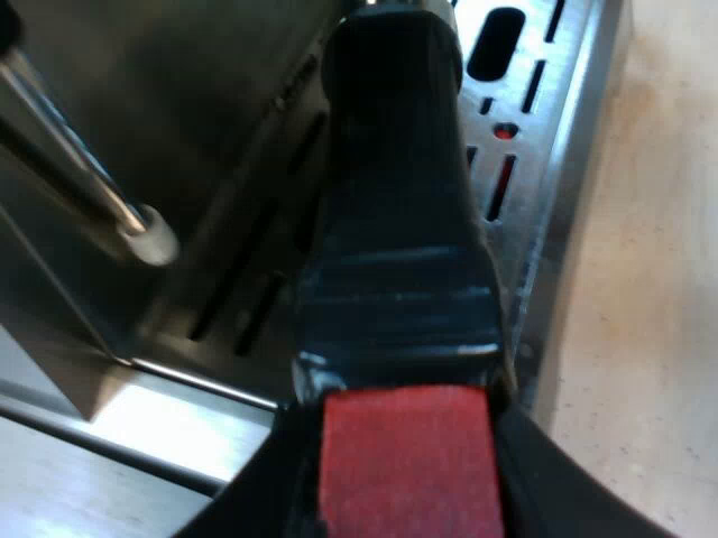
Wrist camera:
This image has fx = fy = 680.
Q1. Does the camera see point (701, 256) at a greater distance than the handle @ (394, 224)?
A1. yep

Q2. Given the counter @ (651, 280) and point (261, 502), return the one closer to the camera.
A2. I'd say point (261, 502).

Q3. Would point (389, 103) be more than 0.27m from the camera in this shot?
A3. nope

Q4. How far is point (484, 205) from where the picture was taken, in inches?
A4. Roughly 9.8in.

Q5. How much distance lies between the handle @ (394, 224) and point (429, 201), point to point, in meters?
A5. 0.008m or so.

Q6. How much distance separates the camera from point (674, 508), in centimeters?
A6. 23.6cm, roughly.

